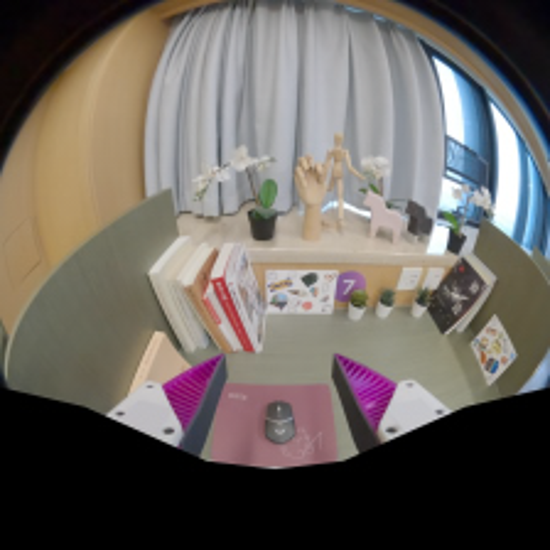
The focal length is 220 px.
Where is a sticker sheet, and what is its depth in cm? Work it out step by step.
Pixel: (295, 293)
Endpoints: (266, 292), (335, 292)
Size in pixels = 335 - 266 = 69 px
Physical size ≈ 21.1 cm
Distance = focal length × physical size / size in pixels = 220 × 21.1 / 69 = 67.3 cm
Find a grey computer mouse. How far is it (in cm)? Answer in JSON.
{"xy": [278, 418], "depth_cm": 36.2}
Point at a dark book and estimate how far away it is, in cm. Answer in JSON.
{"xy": [443, 315], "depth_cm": 57.7}
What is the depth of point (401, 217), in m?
0.579
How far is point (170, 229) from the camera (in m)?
0.500
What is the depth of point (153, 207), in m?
0.410
